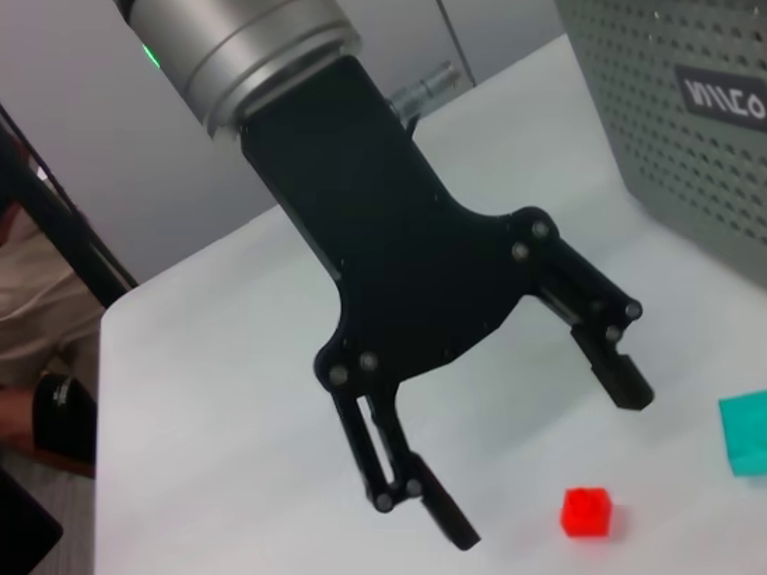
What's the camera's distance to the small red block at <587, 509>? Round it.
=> I'd estimate 32cm.
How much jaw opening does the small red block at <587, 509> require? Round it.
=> Somewhere near 2cm.
